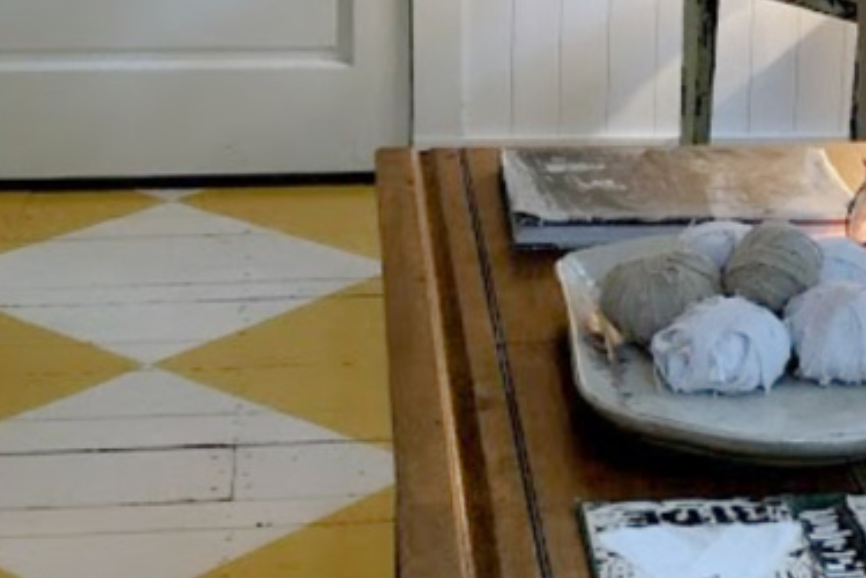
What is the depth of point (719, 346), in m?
1.437
